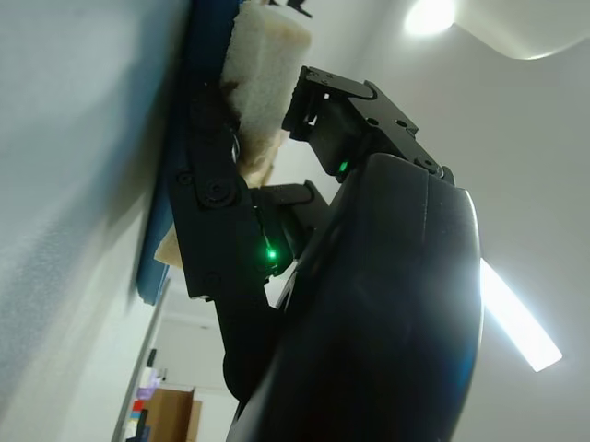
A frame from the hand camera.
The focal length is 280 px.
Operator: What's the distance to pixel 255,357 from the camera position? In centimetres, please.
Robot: Approximately 6.6 cm.
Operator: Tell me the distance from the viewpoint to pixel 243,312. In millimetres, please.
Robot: Approximately 70 mm.
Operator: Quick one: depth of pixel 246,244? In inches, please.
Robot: Approximately 3.0 in.
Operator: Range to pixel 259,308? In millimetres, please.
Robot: Approximately 70 mm.
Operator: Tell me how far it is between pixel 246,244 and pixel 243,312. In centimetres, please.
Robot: Approximately 1.8 cm.
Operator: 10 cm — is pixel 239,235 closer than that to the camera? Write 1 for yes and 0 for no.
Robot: 1
